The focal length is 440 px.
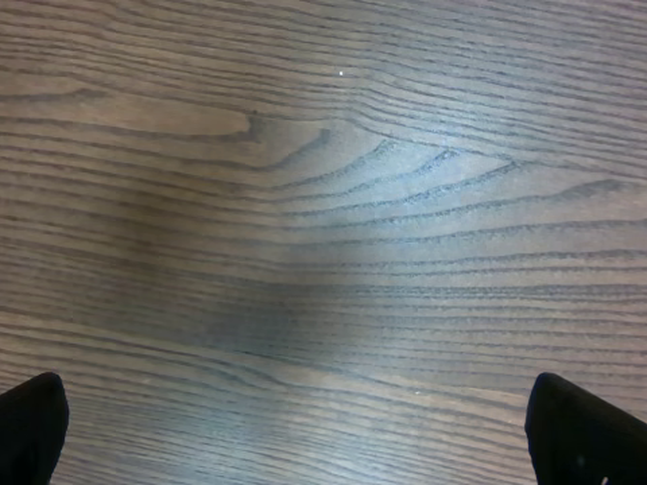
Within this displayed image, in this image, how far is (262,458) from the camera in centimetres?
23.9

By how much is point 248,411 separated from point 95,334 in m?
0.092

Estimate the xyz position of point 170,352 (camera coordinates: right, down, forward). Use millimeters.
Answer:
(-82, 59, 228)

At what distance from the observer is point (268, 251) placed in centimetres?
22.4

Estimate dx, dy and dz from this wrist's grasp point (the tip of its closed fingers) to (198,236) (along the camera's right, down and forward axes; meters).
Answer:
(-0.056, -0.037, 0.126)

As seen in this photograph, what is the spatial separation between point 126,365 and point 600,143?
26.9cm

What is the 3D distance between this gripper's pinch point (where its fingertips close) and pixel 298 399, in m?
0.150

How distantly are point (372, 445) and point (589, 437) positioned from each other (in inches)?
7.34

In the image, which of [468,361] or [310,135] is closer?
[310,135]

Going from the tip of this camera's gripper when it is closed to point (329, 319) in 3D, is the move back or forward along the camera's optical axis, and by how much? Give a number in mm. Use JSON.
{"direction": "forward", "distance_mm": 136}

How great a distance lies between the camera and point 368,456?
242 millimetres

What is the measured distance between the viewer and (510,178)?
0.741 ft

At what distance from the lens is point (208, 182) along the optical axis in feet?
0.713

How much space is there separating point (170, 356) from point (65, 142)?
4.84 inches

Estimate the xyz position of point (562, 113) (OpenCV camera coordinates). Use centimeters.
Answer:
(11.7, -6.3, 22.3)

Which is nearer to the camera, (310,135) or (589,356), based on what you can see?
(310,135)

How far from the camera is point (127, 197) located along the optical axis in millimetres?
216

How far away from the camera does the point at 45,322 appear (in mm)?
222

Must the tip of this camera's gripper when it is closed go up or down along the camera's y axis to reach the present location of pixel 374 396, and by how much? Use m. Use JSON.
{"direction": "down", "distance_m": 0.049}

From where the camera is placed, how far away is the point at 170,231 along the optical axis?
0.219 meters

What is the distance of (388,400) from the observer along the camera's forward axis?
0.782 feet

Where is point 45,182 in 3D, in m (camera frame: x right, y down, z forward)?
(-0.142, -0.031, 0.212)

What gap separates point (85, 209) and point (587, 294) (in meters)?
0.263

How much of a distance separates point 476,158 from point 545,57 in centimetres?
5.7

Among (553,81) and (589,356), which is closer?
(553,81)
